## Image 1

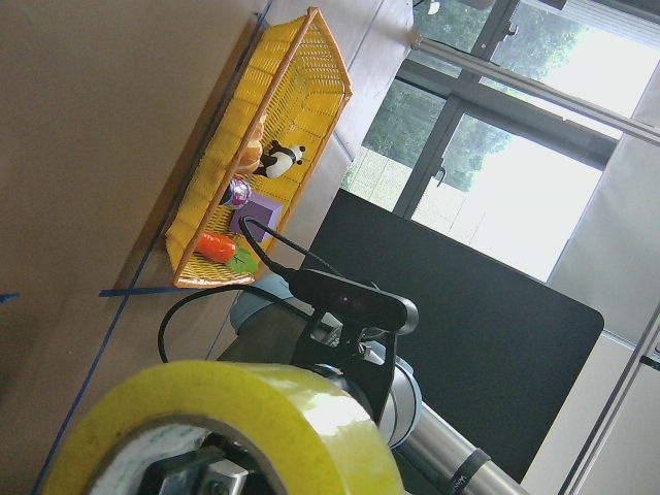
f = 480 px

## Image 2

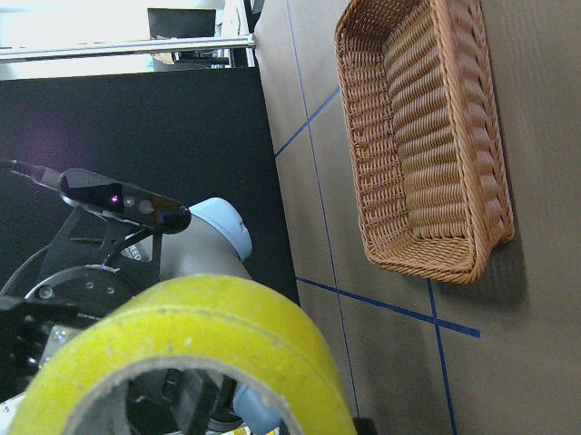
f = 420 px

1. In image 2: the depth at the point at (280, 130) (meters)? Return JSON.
{"answer_m": 1.250}
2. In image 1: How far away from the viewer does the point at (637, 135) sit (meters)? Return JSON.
{"answer_m": 1.277}
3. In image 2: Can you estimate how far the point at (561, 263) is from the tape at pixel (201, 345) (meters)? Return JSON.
{"answer_m": 0.365}
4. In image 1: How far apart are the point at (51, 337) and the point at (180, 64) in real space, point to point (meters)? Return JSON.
{"answer_m": 0.333}
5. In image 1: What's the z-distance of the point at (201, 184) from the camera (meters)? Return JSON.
{"answer_m": 0.625}
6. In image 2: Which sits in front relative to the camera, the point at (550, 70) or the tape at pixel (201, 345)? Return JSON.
{"answer": "tape at pixel (201, 345)"}
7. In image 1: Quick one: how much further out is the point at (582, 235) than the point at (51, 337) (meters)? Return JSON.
{"answer_m": 1.816}
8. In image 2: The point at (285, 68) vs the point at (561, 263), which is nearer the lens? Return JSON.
{"answer": "point at (561, 263)"}
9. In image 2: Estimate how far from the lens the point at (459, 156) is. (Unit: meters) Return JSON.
{"answer_m": 0.375}
